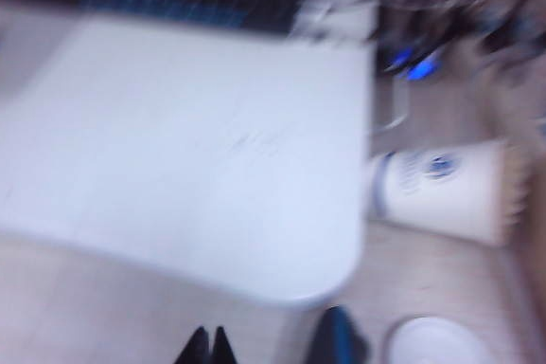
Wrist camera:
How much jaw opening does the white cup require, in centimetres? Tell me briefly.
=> Something like 6.2 cm.
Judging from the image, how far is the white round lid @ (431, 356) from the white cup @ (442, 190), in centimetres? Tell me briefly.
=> Approximately 11.4 cm.
